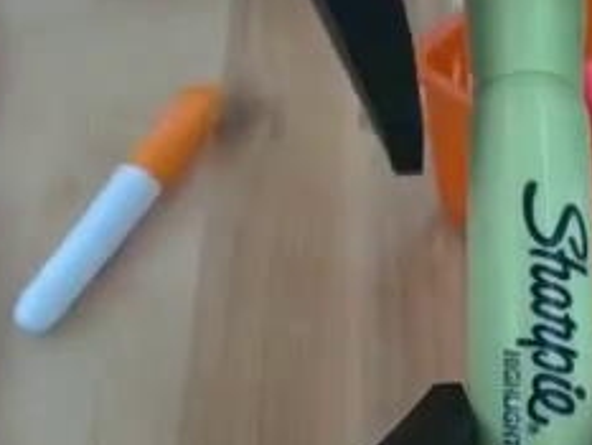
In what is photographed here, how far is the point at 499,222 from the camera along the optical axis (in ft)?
0.318

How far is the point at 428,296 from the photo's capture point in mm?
224

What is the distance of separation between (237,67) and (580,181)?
187mm

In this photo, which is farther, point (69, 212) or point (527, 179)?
point (69, 212)

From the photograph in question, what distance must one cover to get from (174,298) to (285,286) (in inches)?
1.13

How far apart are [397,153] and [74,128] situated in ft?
0.557

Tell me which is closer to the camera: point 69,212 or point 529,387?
point 529,387

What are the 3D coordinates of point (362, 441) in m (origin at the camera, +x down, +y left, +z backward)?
(0.054, -0.016, -0.200)

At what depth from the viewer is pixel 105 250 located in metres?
0.224

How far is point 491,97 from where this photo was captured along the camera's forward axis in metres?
0.104

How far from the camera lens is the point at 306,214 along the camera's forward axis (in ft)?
0.786

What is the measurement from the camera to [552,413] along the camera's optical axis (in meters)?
0.087

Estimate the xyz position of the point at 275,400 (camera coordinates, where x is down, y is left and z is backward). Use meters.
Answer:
(0.044, 0.004, -0.206)

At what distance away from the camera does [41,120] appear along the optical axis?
0.841 ft

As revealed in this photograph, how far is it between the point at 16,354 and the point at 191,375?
4.2cm

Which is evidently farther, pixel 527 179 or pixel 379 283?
pixel 379 283

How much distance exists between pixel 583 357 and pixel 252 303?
0.457 feet

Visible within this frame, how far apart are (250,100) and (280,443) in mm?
112

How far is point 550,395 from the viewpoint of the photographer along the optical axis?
0.088m

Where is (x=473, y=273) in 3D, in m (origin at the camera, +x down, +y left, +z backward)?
(0.006, -0.022, -0.099)

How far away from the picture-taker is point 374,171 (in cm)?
24.9
